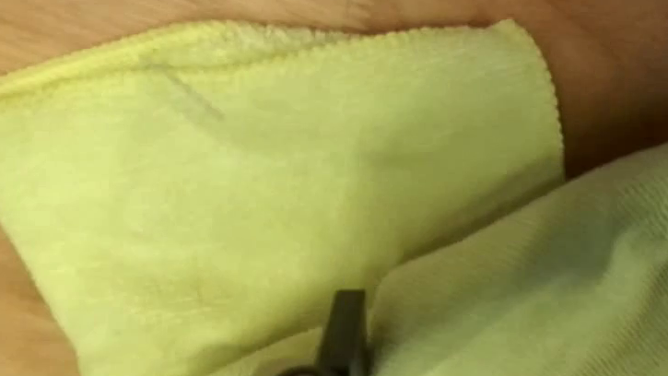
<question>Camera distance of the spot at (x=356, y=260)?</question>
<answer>0.202 m</answer>
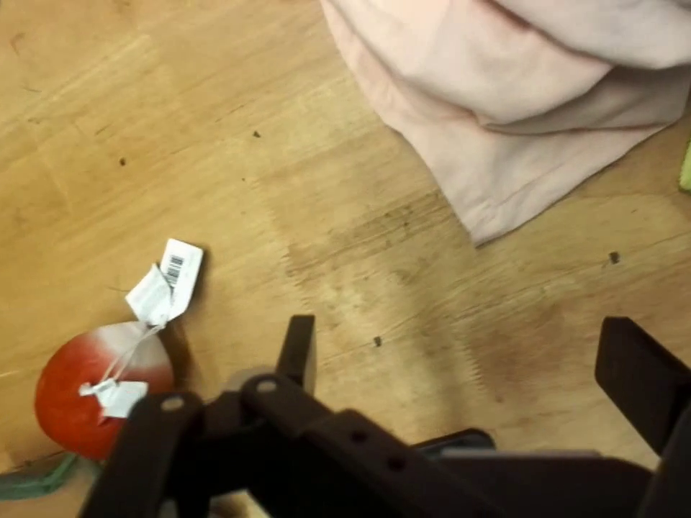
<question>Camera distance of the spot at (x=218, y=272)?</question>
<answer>0.339 m</answer>
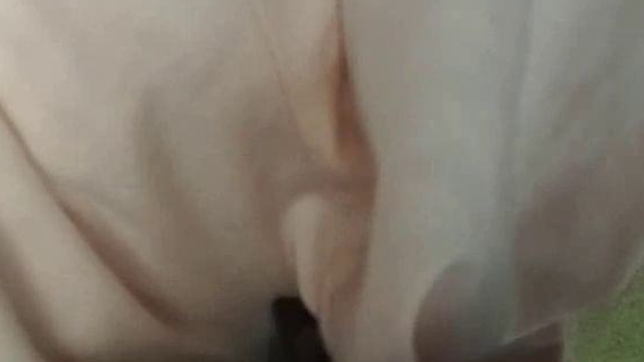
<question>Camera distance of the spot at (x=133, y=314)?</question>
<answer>0.148 m</answer>
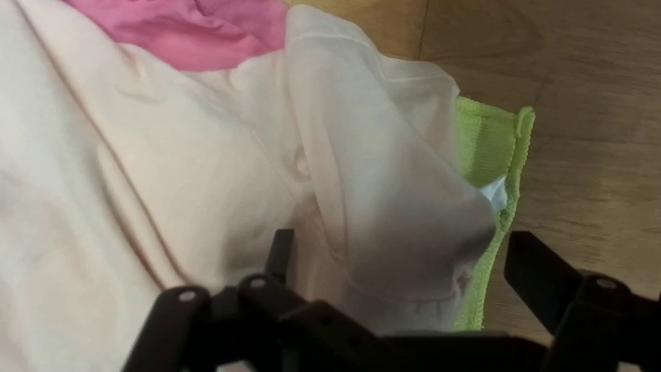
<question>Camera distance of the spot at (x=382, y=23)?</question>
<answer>0.220 m</answer>
